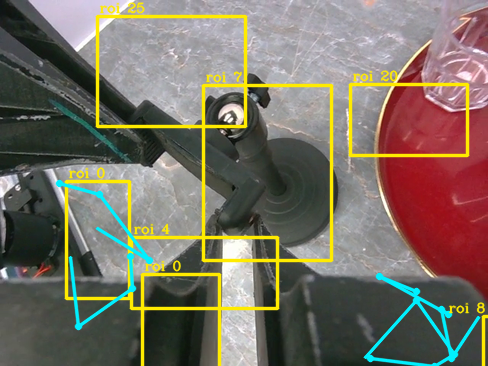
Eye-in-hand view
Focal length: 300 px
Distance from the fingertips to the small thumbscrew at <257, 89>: three inches.
